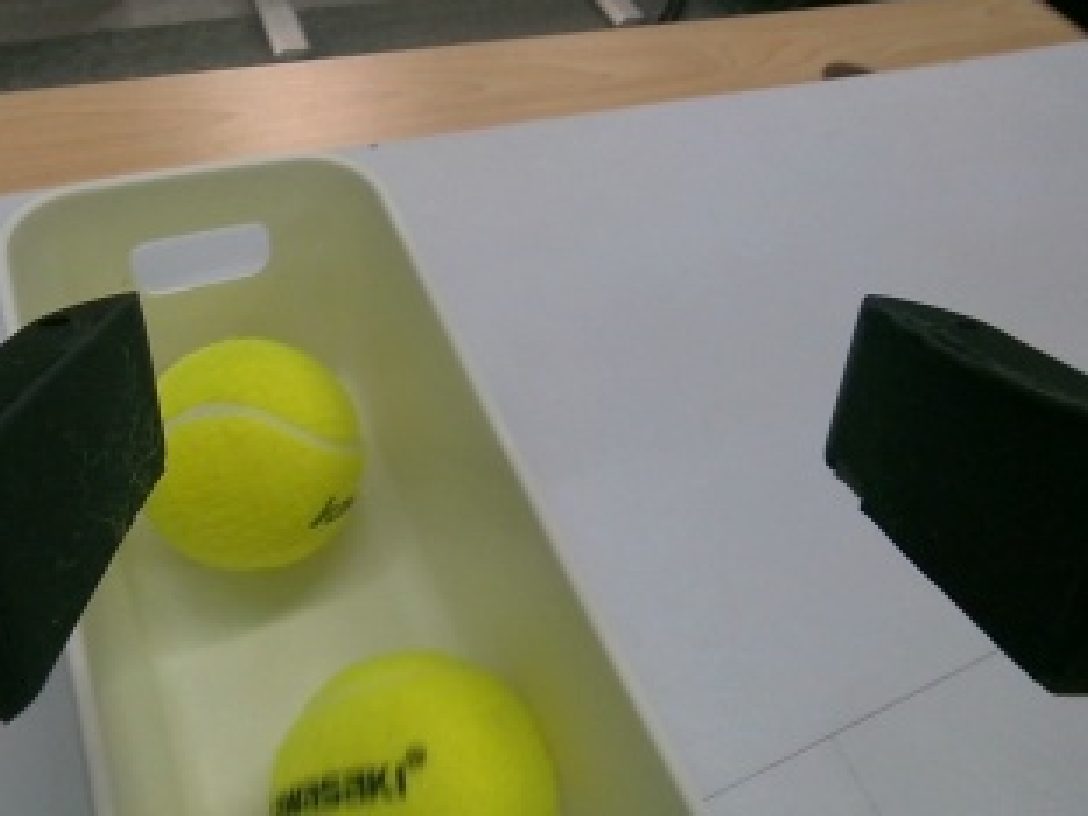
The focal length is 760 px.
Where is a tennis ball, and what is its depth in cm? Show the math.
Position in the image: (264, 457)
Endpoints: (245, 567), (269, 341)
Apparent size = sqrt((269 - 245)^2 + (567 - 341)^2) = 227 px
Real size: about 6.5 cm
Distance = focal length * real size / apparent size = 760 * 6.5 / 227 = 21.8 cm
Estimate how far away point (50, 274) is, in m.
0.205
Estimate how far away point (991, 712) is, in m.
0.250
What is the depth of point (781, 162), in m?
0.404
